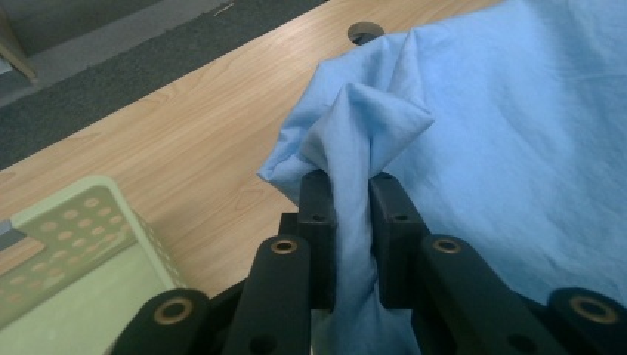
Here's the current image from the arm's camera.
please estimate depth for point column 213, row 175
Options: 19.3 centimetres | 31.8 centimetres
31.8 centimetres

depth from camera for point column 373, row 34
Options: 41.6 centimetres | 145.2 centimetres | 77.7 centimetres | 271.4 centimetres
41.6 centimetres

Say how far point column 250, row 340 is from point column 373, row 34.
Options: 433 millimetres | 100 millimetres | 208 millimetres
433 millimetres

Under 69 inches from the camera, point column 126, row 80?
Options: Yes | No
Yes

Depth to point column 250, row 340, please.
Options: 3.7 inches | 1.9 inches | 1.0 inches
1.9 inches

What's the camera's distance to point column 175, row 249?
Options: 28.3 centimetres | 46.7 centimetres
28.3 centimetres

